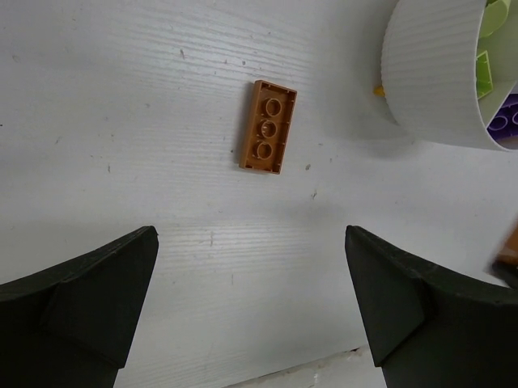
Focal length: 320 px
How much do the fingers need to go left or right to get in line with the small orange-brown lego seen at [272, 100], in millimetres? right 14 mm
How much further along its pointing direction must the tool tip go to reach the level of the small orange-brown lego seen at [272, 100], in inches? 4.7 in
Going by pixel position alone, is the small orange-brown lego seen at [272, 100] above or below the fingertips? above
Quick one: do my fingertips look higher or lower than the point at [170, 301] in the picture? higher
